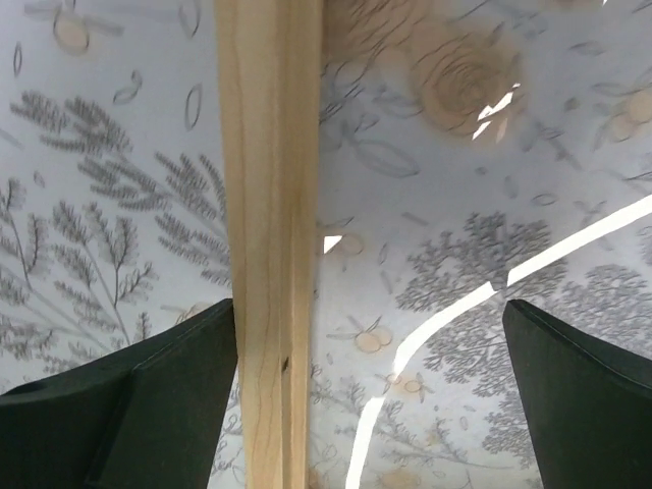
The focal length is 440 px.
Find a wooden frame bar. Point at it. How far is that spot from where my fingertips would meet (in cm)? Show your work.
Where the fingertips would meet: at (378, 304), depth ~ 14.9 cm
Wooden frame bar: at (270, 30), depth ~ 10.8 cm
Forward = object depth - fingertip depth = 10.8 - 14.9 = -4.1 cm
Right of the fingertips ~ -2.6 cm
Down from the fingertips ~ -7.3 cm
Straight-line distance = sqrt(forward**2 + right**2 + down**2) = sqrt((-4.1)**2 + (-2.6)**2 + (-7.3)**2) = 8.8 cm
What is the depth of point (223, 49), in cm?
11.2
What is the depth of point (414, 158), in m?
0.134
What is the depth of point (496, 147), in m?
0.132
